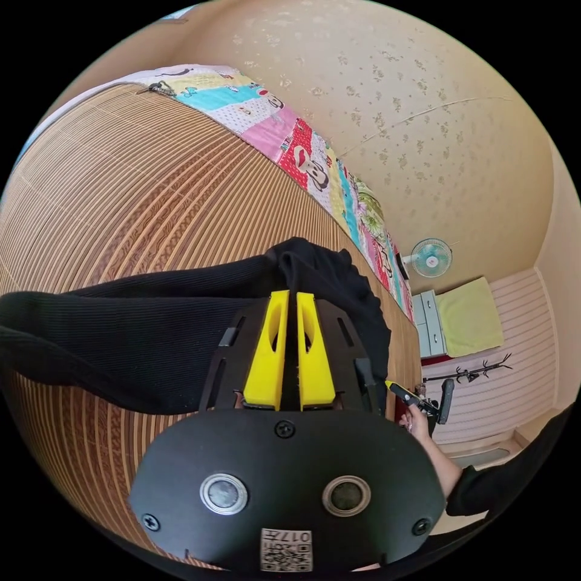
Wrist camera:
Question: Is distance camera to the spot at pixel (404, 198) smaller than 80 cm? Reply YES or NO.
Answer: NO.

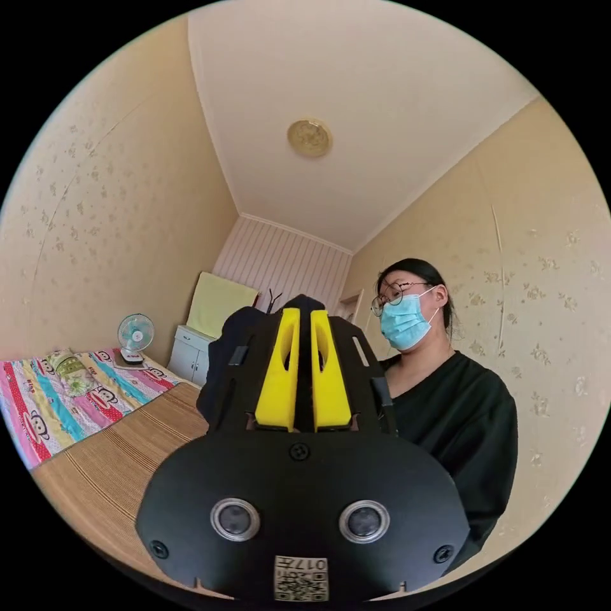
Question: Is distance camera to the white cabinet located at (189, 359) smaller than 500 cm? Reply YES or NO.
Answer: YES.

